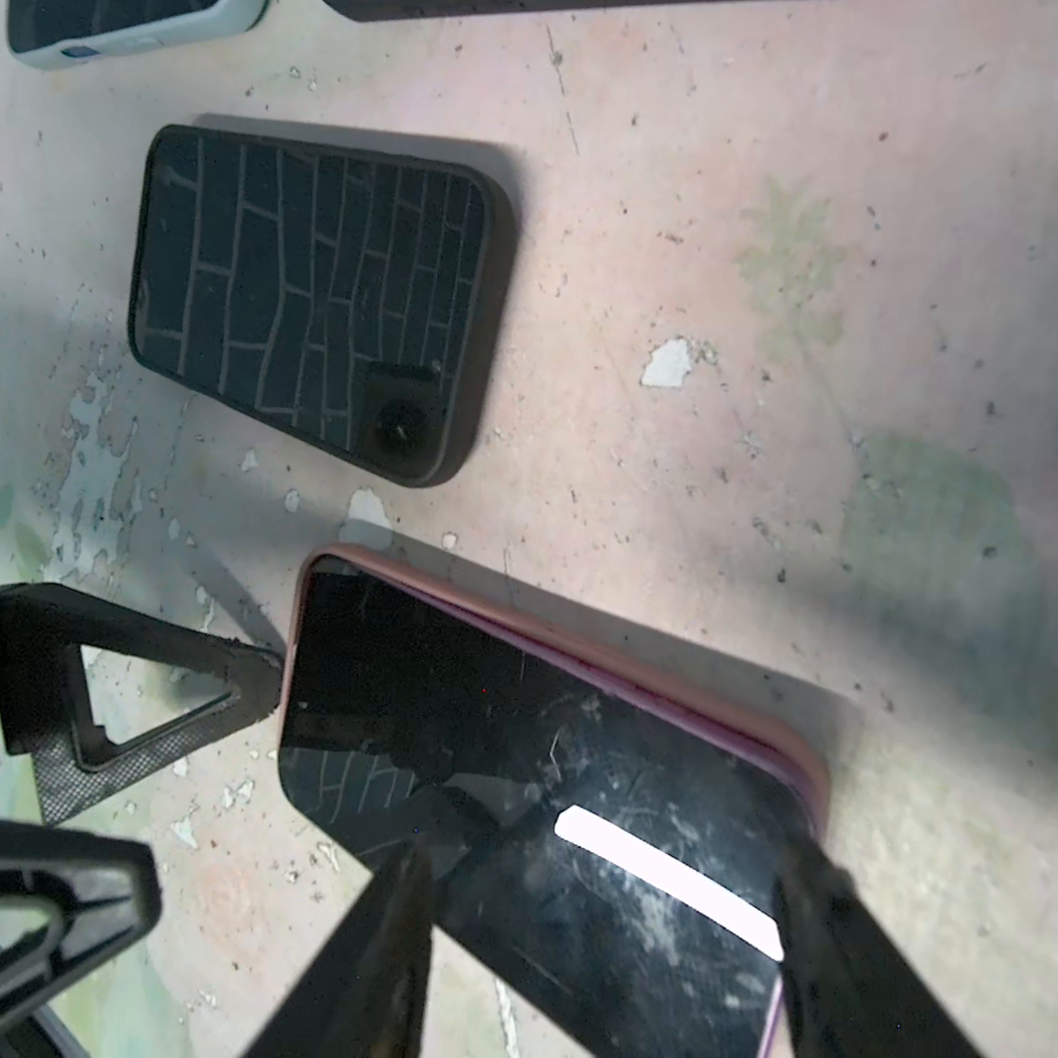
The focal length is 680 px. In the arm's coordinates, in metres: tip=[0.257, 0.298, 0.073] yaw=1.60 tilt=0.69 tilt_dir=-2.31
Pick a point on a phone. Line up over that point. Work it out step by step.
Phone: pixel (499, 719)
Going straight down, the gripper lands at: (712, 747)
Error right in the image ≈ -0.052 m
Error up in the image ≈ -0.003 m
Image right, in the arm's axes = (cos(yaw), sin(yaw)) = (cos(1.60), sin(1.60)) = (-0.029, 1.000)
Image up, in the arm's axes = (-sin(yaw), cos(yaw)) = (-1.000, -0.029)
Move = error right * image right + error up * image up = -0.052 * (-0.029, 1.000) + (-0.003) * (-1.000, -0.029) = (0.005, -0.052) m
Goal = tip + move = (0.257, 0.298) + (0.005, -0.052) = (0.262, 0.246) m
Length of the move = sqrt(0.005^2 + (-0.052)^2) = 0.052 m
Lined up before the move (within 0.02 m)? 0.052 >= 0.02, so no
